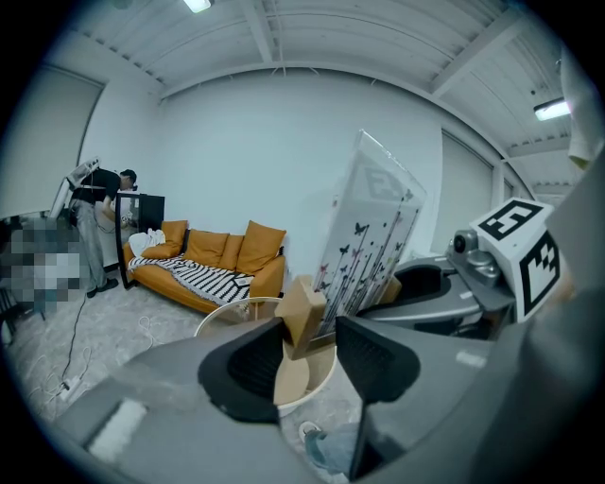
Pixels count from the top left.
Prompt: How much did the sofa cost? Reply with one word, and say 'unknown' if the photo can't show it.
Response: Unknown

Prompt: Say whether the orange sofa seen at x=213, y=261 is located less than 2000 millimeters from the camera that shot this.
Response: Yep.

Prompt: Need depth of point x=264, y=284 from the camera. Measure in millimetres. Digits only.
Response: 813

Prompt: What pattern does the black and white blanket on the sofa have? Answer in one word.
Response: Stripes

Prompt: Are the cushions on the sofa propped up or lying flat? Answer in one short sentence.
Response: The cushions are propped up against the back of the sofa.

